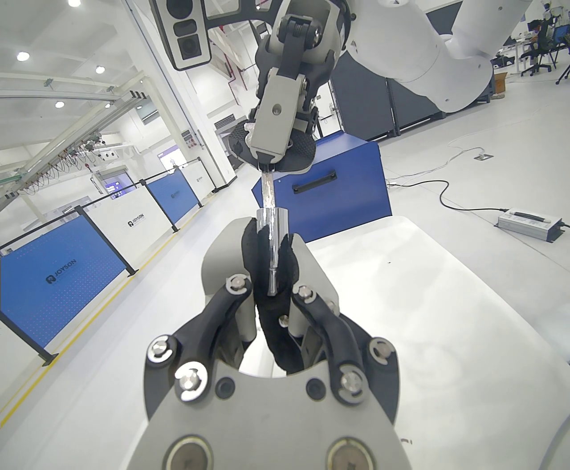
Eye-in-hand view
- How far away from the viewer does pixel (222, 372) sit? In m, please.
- approx. 0.064 m
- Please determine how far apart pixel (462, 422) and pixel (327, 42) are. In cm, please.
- approx. 38.6 cm
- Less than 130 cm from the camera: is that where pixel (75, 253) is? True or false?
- false
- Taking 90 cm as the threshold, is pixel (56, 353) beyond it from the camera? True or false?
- true
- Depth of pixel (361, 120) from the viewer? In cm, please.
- approx. 358.5 cm
